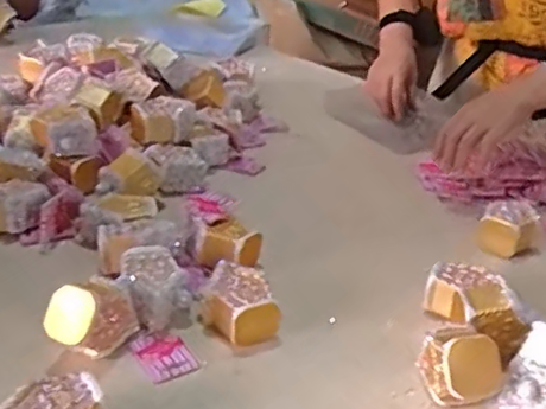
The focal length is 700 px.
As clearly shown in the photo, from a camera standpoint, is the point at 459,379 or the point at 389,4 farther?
the point at 389,4

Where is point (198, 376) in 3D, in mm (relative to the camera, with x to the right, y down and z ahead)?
(-69, 161, 650)

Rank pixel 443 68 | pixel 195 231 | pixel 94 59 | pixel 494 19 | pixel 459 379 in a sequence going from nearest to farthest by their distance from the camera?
pixel 459 379
pixel 195 231
pixel 94 59
pixel 494 19
pixel 443 68

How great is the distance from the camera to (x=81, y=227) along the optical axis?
85.8cm

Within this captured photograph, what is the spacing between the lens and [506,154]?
1.129 m

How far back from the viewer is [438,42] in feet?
4.574

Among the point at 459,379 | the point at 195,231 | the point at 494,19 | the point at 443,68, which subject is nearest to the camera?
the point at 459,379

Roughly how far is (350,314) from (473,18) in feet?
2.377

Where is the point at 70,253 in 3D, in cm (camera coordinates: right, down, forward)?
(-23.9, 5.8, 83.3)

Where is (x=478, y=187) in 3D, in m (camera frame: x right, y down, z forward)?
(0.310, -0.025, 1.045)

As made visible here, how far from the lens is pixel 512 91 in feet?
3.168

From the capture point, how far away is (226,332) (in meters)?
0.678

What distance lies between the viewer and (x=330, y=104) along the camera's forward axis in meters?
1.306

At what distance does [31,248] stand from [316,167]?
491 mm

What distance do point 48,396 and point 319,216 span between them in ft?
1.736

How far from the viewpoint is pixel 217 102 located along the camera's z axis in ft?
3.808

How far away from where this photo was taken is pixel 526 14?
117.2cm

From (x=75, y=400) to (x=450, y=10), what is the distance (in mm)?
1028

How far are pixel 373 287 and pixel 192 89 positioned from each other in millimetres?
492

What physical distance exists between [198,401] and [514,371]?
28.4 cm

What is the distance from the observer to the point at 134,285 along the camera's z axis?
0.701m

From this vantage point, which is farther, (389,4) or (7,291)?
(389,4)

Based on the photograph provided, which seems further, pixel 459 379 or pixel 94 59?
pixel 94 59
